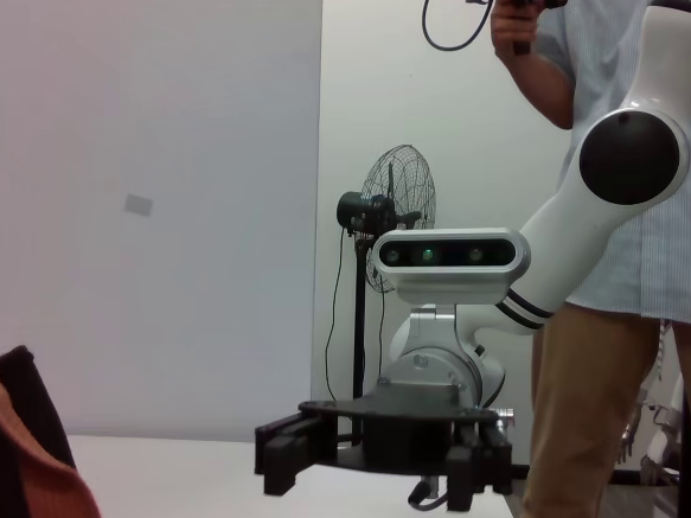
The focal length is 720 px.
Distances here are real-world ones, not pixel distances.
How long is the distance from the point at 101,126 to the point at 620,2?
700 mm

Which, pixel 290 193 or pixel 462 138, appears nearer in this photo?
pixel 290 193

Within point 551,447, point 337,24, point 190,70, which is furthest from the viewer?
point 337,24

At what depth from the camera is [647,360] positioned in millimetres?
1076

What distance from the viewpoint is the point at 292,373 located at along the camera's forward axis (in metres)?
0.839

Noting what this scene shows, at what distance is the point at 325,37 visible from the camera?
103.42 inches

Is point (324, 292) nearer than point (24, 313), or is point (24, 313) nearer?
point (24, 313)

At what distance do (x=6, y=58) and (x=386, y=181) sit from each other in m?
1.922

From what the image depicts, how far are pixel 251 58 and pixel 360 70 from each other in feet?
6.192

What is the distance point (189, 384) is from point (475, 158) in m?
2.007

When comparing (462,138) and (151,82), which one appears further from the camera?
(462,138)

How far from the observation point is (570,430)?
111.3 cm

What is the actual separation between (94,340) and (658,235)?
735 millimetres

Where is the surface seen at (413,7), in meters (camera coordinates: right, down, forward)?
(0.243, -0.908, 2.615)

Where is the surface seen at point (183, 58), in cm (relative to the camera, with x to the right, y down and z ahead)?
(-18.4, -22.7, 81.9)

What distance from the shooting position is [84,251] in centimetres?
83.9

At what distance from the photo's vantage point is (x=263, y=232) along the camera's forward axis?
827mm

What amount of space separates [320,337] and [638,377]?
1755 millimetres

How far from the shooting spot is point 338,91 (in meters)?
2.644

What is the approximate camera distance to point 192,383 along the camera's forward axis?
33.16 inches

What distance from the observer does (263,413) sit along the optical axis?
2.762 ft

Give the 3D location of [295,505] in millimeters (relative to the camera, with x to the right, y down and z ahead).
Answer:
(-45, 225, 663)

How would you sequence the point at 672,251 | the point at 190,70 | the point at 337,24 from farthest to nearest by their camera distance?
1. the point at 337,24
2. the point at 672,251
3. the point at 190,70
